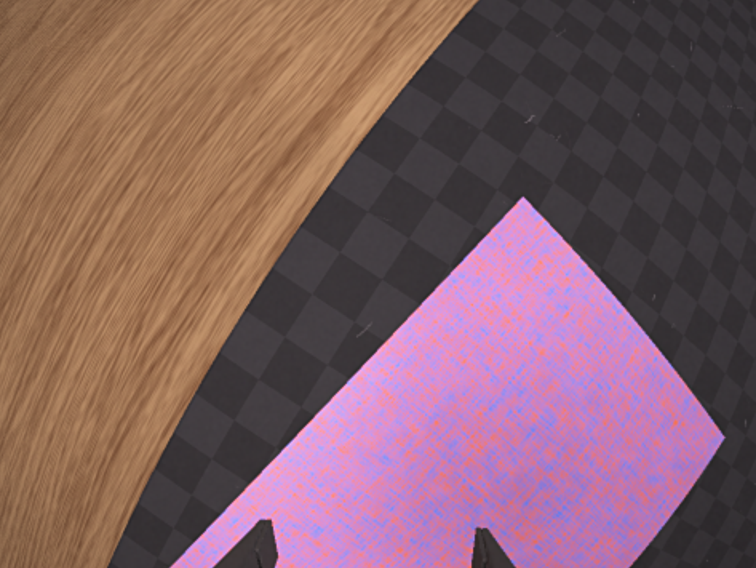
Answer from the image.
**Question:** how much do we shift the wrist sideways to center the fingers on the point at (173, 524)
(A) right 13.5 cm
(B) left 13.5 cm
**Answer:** (B)

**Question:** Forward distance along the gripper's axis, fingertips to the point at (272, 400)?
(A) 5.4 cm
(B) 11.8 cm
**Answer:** (B)

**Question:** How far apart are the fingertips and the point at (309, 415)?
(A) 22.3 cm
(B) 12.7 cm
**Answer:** (B)

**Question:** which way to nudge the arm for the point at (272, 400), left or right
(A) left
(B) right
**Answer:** (A)

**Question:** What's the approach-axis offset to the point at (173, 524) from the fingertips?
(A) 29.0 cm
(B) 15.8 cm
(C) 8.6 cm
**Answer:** (C)

